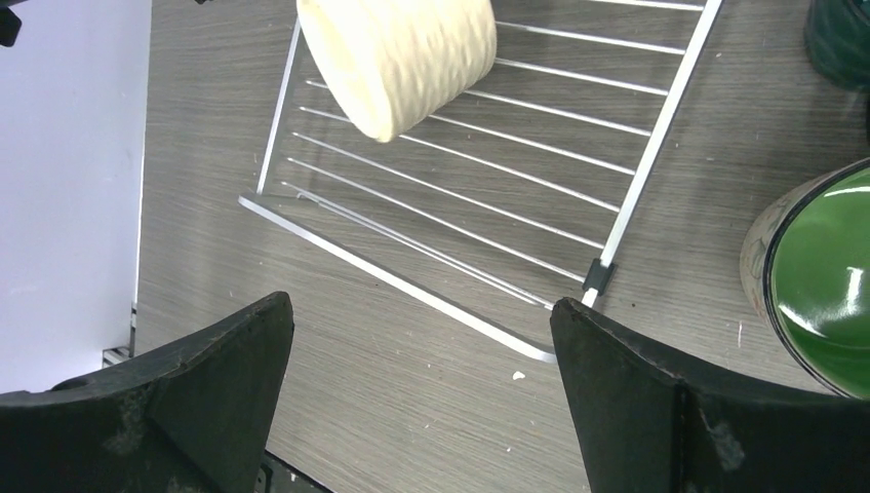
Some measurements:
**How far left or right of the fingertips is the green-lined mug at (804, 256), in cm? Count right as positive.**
+21.9

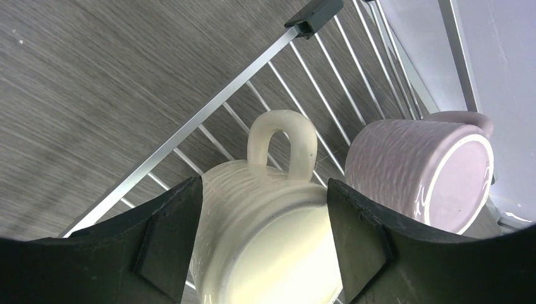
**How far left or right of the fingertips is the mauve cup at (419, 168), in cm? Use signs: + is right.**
+11.2

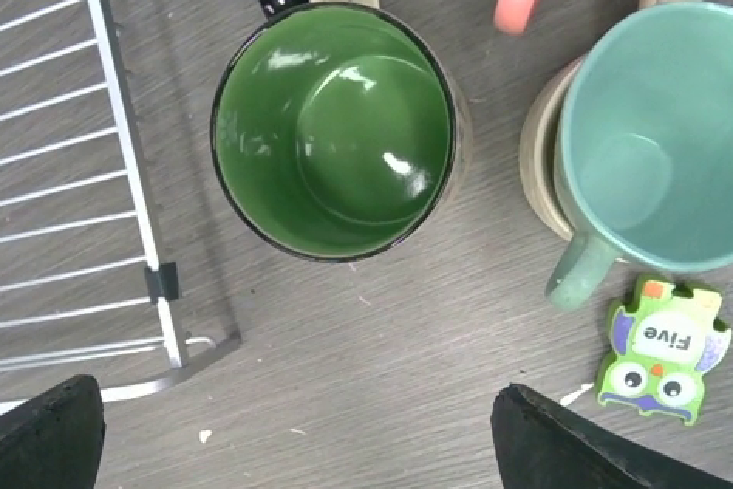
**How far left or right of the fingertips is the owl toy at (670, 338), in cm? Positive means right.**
+18.2

